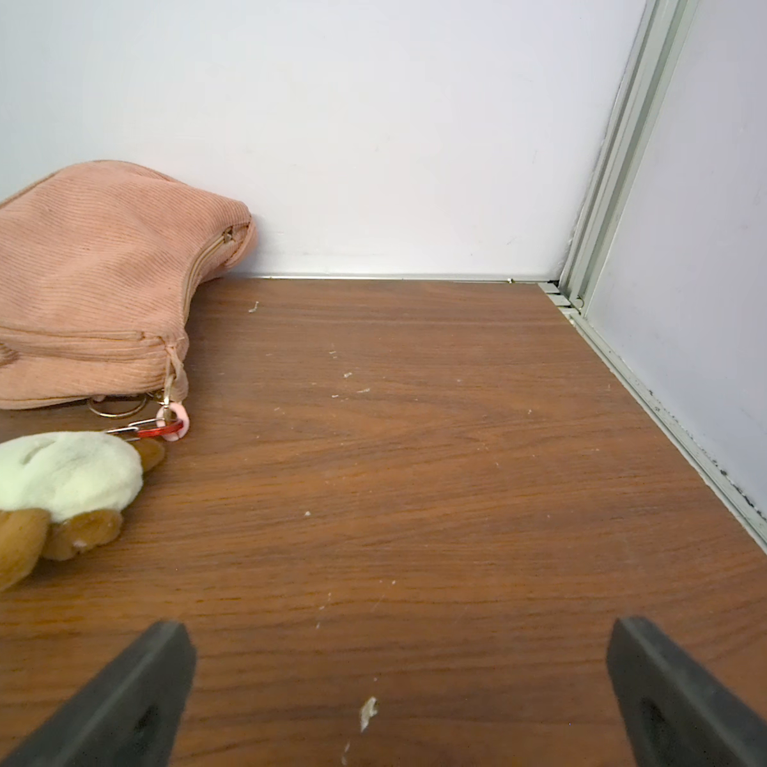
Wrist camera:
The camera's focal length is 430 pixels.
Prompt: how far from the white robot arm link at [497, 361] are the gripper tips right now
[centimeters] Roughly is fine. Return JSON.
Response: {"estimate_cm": null}

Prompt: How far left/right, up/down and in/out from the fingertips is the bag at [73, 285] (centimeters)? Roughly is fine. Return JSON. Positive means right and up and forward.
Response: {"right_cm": -21, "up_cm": 2, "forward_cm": 22}

